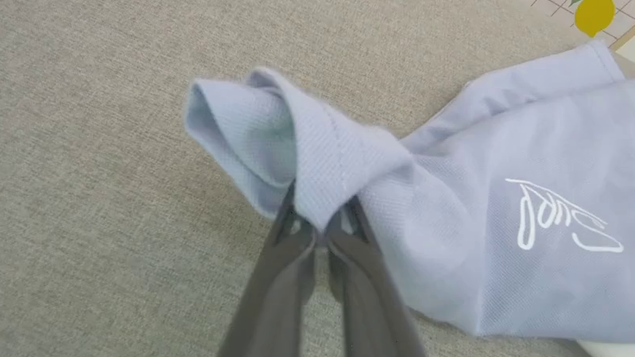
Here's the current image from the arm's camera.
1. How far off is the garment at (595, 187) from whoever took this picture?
0.211 metres.
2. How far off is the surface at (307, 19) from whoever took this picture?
0.236 metres.
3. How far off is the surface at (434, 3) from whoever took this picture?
0.293 metres.
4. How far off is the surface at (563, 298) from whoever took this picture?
0.164 metres.
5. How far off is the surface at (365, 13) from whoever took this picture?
0.256 metres.
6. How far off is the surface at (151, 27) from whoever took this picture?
0.201 metres.
